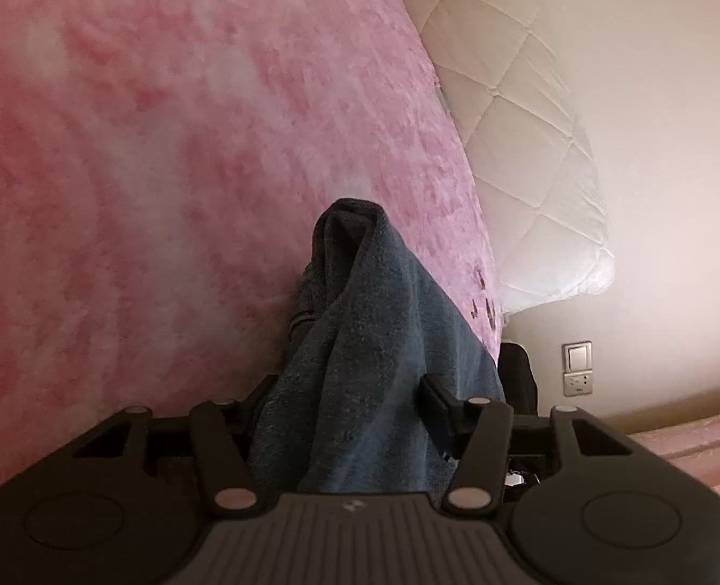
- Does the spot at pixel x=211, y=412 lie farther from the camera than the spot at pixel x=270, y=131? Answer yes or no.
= no
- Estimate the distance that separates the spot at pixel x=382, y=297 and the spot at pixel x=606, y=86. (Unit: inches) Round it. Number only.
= 33
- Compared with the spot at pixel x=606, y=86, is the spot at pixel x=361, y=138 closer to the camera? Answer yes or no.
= yes
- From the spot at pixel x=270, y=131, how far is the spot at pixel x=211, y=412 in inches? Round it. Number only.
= 6
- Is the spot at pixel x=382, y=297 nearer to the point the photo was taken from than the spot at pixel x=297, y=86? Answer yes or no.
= yes
